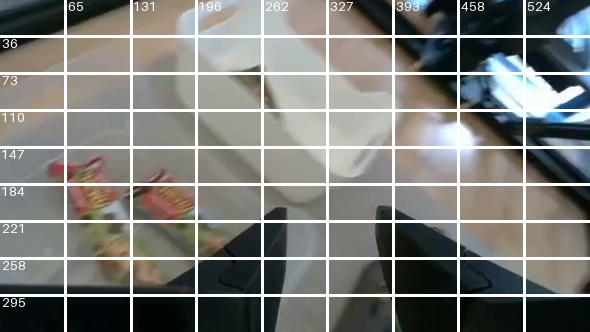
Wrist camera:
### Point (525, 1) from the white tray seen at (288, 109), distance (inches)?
14.8 inches

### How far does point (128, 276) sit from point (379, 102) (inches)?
10.9 inches

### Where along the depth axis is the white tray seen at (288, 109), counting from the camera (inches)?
14.9 inches

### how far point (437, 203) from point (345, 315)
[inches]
8.1 inches

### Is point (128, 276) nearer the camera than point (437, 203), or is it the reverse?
point (128, 276)

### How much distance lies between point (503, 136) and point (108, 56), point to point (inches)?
24.0 inches

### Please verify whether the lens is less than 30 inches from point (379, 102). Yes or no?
yes

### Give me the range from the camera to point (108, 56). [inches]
12.3 inches

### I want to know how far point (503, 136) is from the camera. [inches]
22.8 inches

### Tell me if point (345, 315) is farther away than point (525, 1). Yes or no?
no

